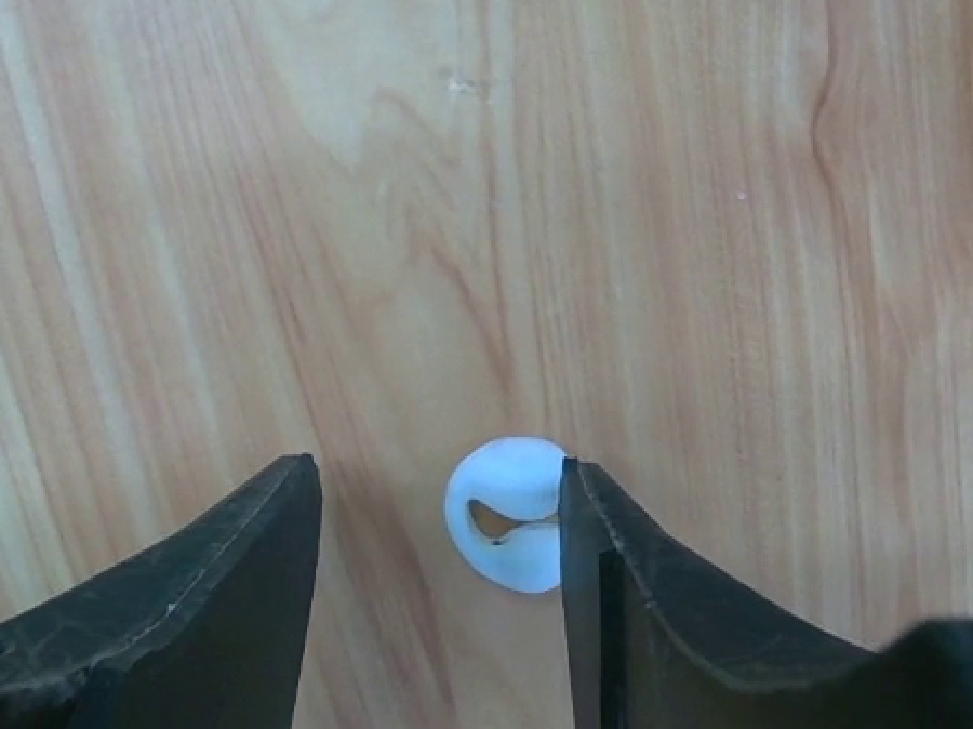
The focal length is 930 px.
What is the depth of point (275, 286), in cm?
15.8
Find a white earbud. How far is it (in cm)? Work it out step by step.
Location: (504, 479)
Opposite edges: (499, 582), (507, 437)
Size in the image = √((507 − 499)² + (582 − 437)²) = 145 px
Physical size ≈ 2.6 cm
Depth = focal length × physical size ÷ size in the image = 930 × 2.6 ÷ 145 = 16.7 cm
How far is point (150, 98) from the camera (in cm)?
15.0
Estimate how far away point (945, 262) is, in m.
0.167
